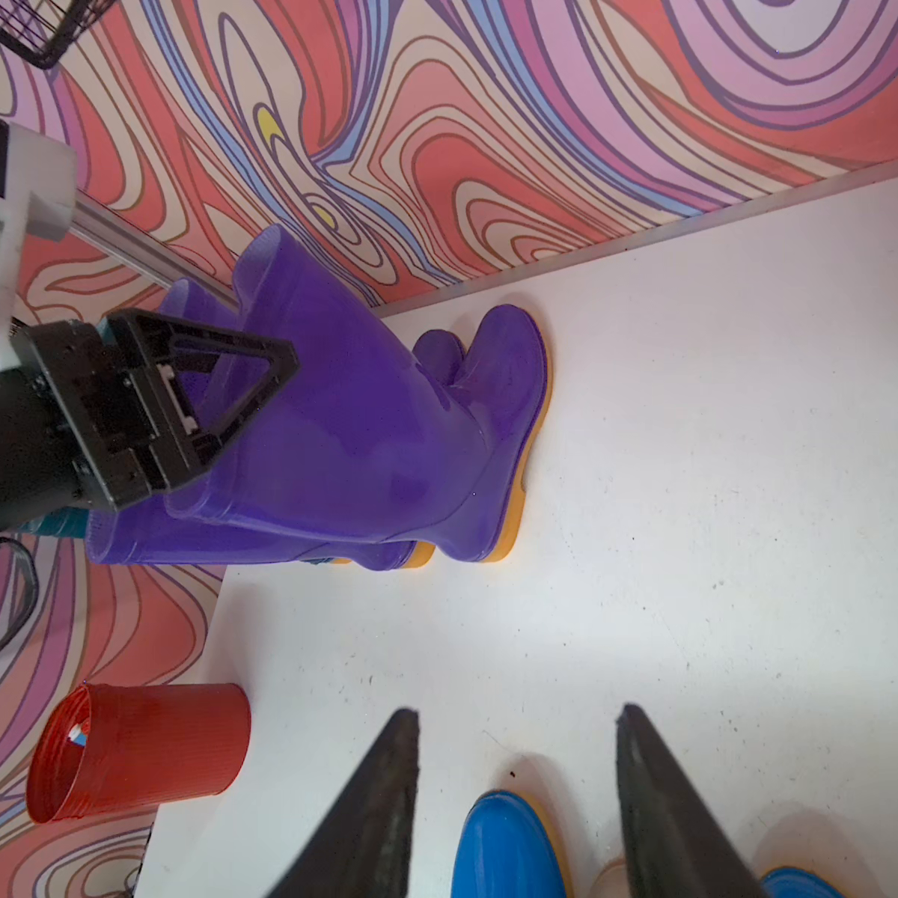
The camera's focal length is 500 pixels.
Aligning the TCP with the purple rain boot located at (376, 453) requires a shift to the left.
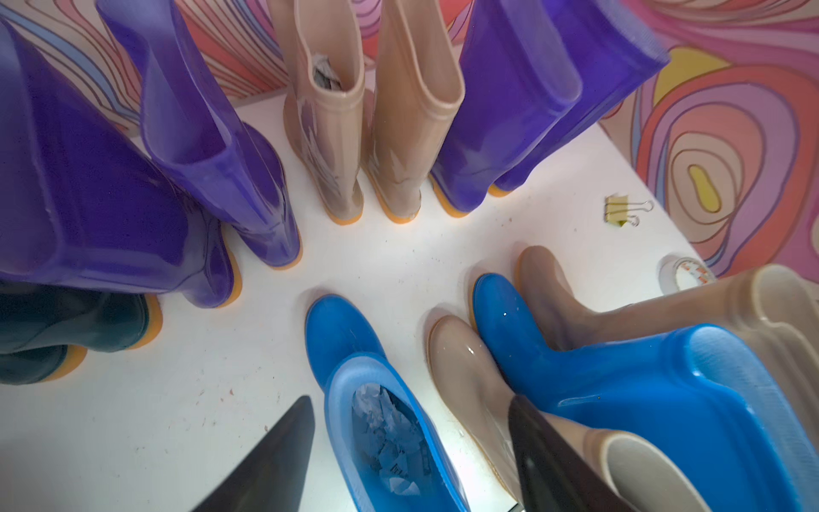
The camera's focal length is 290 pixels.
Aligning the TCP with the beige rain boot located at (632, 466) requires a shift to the right.
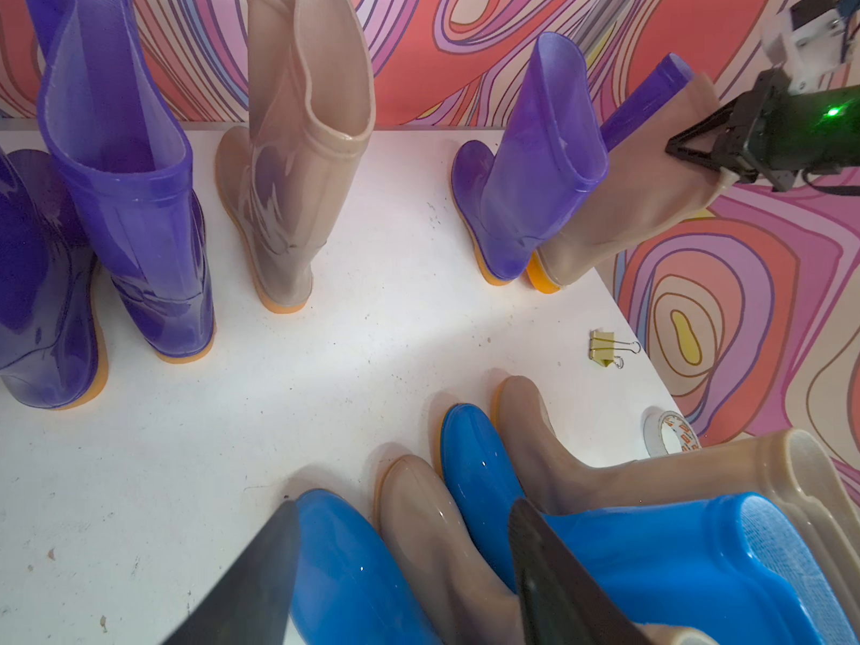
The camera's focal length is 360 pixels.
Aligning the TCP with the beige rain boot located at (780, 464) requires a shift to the right.
